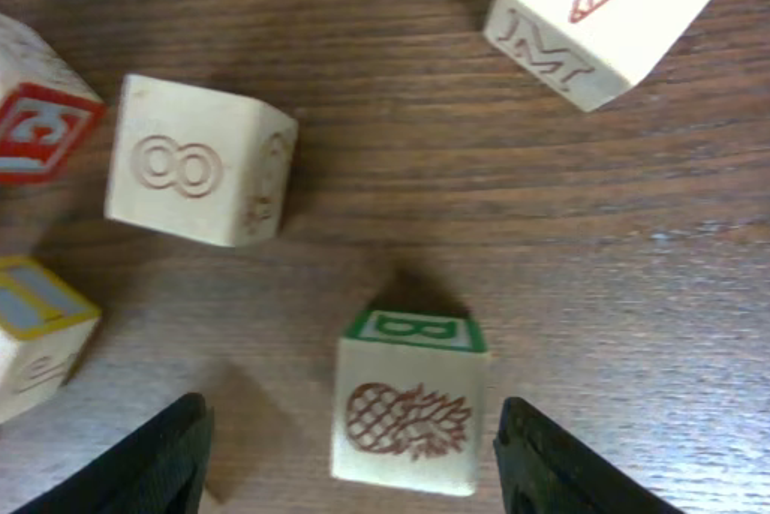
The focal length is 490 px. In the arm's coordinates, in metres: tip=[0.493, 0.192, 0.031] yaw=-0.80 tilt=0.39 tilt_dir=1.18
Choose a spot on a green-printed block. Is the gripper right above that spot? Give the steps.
Green-printed block: at (387, 327)
Where the gripper would land: (352, 414)
Offset right in the picture ≈ 0.006 m
Offset up in the picture ≈ 0.015 m
Picture right, in the arm's axes = (cos(yaw), sin(yaw)) = (cos(-0.80), sin(-0.80)) = (0.697, -0.717)
Picture up, in the arm's axes = (-sin(yaw), cos(yaw)) = (0.717, 0.697)
Move = offset right * picture right + offset up * picture up = 0.006 * (0.697, -0.717) + 0.015 * (0.717, 0.697) = (0.015, 0.006) m
Goal = tip + move = (0.493, 0.192) + (0.015, 0.006) = (0.508, 0.198) m
Length of the move = sqrt(0.015^2 + 0.006^2) = 0.016 m
Lined up (within 0.02 m)? 0.016 < 0.02, so yes
